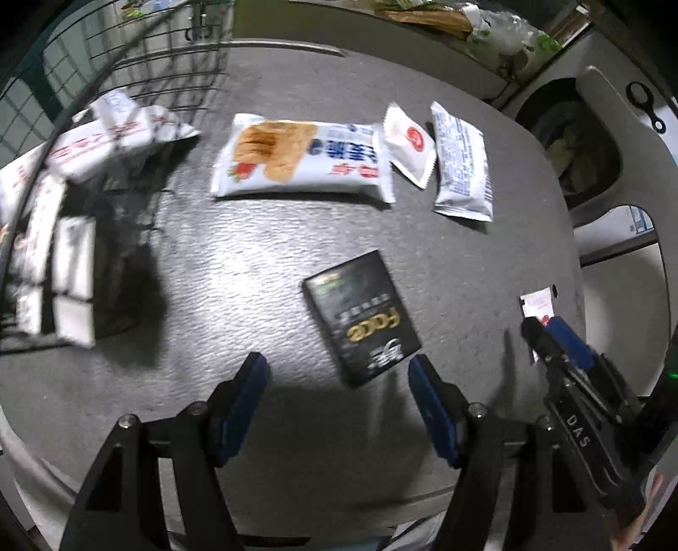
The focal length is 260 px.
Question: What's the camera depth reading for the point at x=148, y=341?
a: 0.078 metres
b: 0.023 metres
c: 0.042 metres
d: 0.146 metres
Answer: d

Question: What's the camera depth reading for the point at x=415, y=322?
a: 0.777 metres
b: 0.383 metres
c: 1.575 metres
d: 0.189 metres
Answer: d

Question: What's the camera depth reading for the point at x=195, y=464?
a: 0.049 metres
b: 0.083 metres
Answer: a

